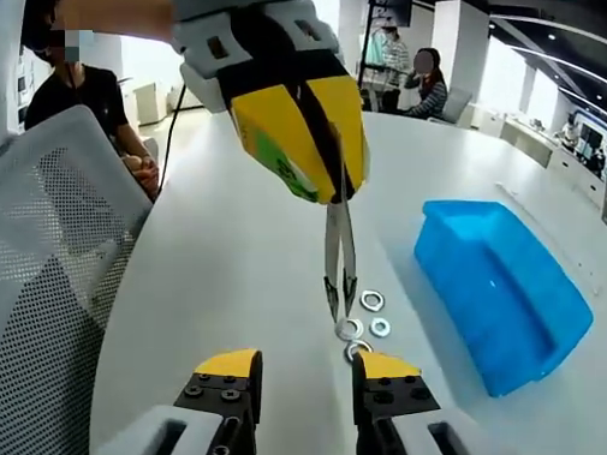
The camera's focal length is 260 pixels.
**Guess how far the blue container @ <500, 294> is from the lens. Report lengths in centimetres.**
11.9

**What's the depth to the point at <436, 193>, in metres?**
0.322

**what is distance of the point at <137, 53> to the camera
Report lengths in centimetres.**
276.2

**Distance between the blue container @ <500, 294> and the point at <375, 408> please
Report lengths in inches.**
4.6

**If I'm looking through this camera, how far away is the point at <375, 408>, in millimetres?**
60

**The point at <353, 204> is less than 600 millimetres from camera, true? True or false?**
true

